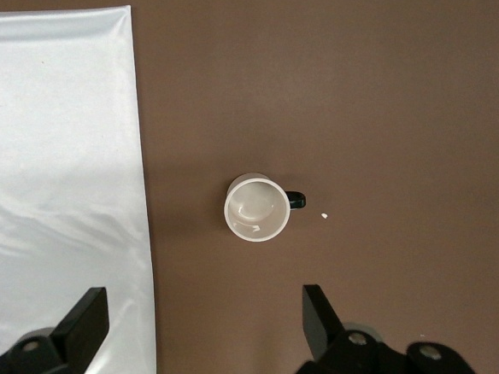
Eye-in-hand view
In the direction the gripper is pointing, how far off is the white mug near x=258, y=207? roughly 0.392 meters
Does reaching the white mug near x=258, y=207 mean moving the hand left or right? right
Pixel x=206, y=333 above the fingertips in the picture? no
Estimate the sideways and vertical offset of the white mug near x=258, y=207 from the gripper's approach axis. right: 0.066 meters / down: 0.048 meters
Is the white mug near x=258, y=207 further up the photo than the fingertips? yes
